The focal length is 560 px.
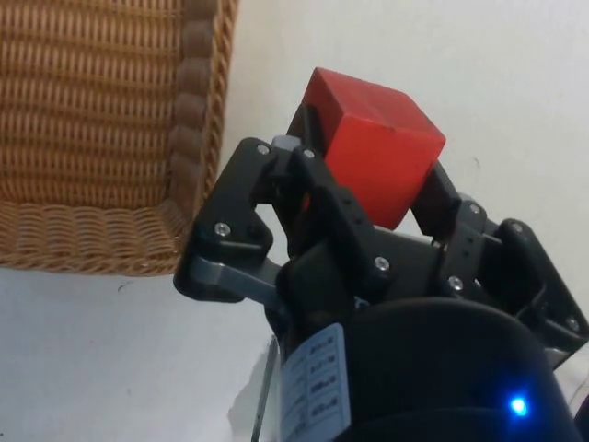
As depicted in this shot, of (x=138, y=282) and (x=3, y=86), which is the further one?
(x=138, y=282)

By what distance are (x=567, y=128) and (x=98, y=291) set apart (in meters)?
0.447

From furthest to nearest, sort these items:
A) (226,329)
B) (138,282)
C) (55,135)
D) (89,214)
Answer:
1. (226,329)
2. (138,282)
3. (89,214)
4. (55,135)

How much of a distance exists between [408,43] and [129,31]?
0.211 meters

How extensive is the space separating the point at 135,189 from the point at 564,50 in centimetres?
37.3

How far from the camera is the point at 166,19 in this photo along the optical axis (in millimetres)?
387

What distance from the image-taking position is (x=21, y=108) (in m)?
0.398

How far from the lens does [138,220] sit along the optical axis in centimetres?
44.5

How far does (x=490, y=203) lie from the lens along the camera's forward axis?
1.765 feet

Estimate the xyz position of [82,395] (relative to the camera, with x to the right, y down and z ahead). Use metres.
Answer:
(-0.209, 0.161, 0.553)

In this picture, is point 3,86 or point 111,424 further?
point 111,424

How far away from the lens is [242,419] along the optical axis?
614mm

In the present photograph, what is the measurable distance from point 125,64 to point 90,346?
0.269 meters

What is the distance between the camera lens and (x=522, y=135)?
0.508 m

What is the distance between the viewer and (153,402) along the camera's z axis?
0.577m

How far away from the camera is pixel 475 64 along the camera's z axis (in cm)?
46.4

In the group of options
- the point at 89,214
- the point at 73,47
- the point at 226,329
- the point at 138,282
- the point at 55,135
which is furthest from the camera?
the point at 226,329

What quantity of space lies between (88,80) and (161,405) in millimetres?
340

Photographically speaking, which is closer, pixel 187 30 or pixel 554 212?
pixel 187 30

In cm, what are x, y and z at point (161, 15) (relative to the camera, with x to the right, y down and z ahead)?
(-9.2, -14.7, 38.3)

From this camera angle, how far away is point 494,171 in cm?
52.1

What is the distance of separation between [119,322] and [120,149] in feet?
0.578

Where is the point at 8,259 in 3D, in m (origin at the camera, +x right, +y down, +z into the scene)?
(-0.202, 0.020, 0.396)
